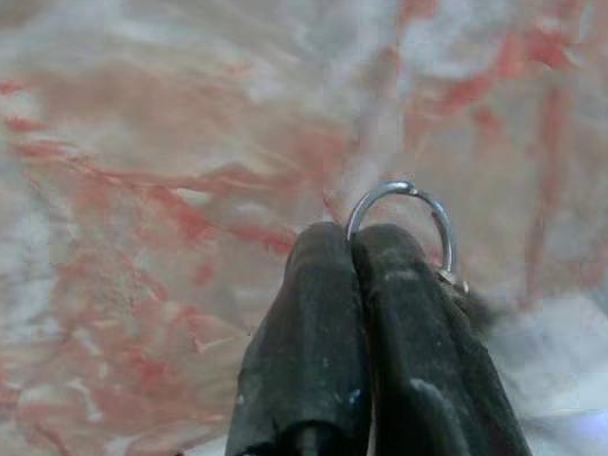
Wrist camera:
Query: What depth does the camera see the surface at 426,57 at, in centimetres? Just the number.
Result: 34.7
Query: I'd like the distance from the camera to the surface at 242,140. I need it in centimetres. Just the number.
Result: 33.0
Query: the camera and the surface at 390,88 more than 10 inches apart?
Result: yes
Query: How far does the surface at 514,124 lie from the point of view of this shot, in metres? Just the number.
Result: 0.419
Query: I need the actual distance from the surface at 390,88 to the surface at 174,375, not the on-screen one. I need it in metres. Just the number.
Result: 0.332
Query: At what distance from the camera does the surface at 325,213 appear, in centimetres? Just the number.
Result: 39.5
